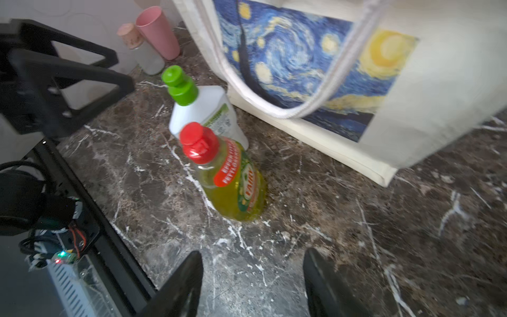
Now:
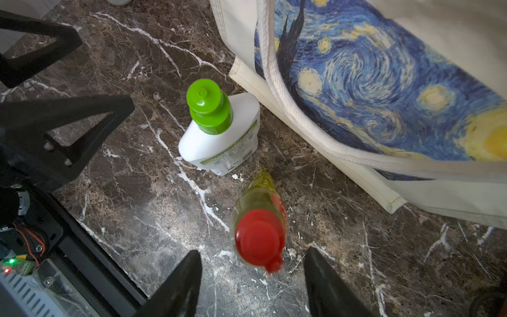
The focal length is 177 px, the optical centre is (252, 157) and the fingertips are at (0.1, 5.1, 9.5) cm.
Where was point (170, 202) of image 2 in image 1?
[179, 200]
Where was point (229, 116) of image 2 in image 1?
[193, 89]
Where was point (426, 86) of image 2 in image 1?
[321, 39]
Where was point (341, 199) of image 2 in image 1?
[330, 179]
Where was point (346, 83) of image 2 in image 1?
[282, 62]
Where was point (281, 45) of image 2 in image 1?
[240, 54]
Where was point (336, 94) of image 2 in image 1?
[280, 73]
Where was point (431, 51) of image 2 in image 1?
[308, 14]
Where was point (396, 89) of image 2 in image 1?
[309, 51]
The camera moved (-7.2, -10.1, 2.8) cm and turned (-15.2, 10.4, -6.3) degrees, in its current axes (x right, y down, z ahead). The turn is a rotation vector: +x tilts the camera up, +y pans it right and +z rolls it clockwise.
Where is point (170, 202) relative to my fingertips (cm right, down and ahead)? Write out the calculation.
In image 1: (179, 200)
Lens distortion: small
With the camera's turn undone = (179, 200) rotated by (15.2, -10.4, 6.3) degrees = (138, 143)
Parallax in y = 143 - 202 = -59 px
Pixels from centre = 143 - 157 = -14 px
Depth = (focal length * move down - pixels from centre * move ahead) / parallax = (177 * (-10.1) - (-14) * 2.8) / (-59) = (-1787.7 - (-39.2)) / (-59) = -1748.5 / (-59) = 29.6 cm
Right of the camera: about -13.7 cm
Down from the camera: about 7.0 cm
From the fingertips = (right, down, depth) - fingertips = (-13.7, 7.0, 29.6) - (0.1, 5.1, 9.5) = (-13.8, 1.9, 20.1) cm
Between the fingers? no
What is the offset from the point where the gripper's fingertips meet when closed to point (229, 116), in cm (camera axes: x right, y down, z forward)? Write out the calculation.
In image 1: (193, 89)
Lens distortion: small
With the camera's turn undone = (193, 89) rotated by (15.2, -10.4, 6.3) degrees = (153, 7)
Parallax in y = 7 - 116 = -109 px
Pixels from centre = 7 - 157 = -150 px
Depth = (focal length * move down - pixels from centre * move ahead) / parallax = (177 * (-10.1) - (-150) * 2.8) / (-109) = (-1787.7 - (-420)) / (-109) = -1367.7 / (-109) = 12.5 cm
Right of the camera: about -1.6 cm
Down from the camera: about -2.7 cm
From the fingertips = (right, down, depth) - fingertips = (-1.6, -2.7, 12.5) - (0.1, 5.1, 9.5) = (-1.7, -7.8, 3.0) cm
Between the fingers? no
